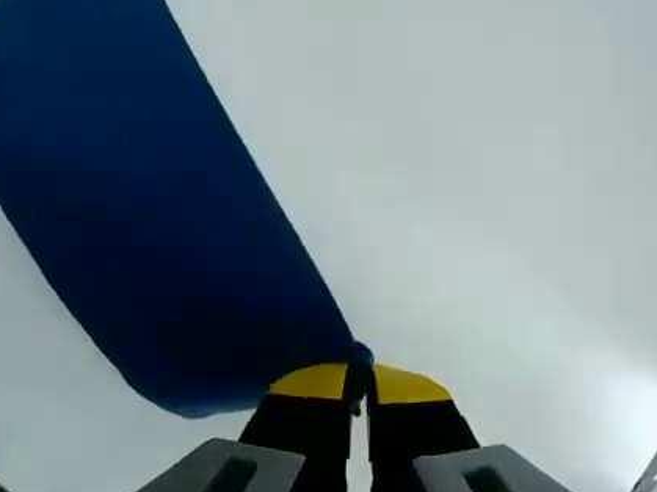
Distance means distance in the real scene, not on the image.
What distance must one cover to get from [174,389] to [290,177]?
0.345 feet

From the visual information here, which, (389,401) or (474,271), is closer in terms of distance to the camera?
(389,401)

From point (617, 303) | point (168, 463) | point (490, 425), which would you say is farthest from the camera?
point (617, 303)

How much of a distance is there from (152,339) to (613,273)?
334 mm

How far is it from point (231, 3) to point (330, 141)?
0.270 ft

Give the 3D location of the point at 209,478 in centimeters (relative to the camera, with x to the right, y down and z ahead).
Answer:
(-2.4, 4.6, 5.0)

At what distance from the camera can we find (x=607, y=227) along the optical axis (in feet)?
0.66

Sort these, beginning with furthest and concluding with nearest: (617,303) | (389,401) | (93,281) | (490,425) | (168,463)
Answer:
(617,303) → (490,425) → (168,463) → (93,281) → (389,401)

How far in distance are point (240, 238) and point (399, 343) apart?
9.3 centimetres

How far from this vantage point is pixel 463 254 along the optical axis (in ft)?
0.53

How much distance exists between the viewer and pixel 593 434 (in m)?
0.26

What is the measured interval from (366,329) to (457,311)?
0.05 metres

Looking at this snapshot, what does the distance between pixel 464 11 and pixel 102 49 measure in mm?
192

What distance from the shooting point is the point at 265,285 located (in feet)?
0.41

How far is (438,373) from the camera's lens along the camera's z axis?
0.17 metres

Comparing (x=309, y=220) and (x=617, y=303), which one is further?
(x=617, y=303)

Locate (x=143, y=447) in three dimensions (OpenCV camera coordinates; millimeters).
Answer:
(-100, 111, 133)

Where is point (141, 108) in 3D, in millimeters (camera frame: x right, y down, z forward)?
(-75, -52, 108)

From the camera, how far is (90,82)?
0.10 meters

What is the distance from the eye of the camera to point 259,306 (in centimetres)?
12.6

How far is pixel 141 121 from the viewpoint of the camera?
0.355 ft

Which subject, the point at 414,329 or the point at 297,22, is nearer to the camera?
the point at 297,22

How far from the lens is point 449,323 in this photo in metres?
0.17
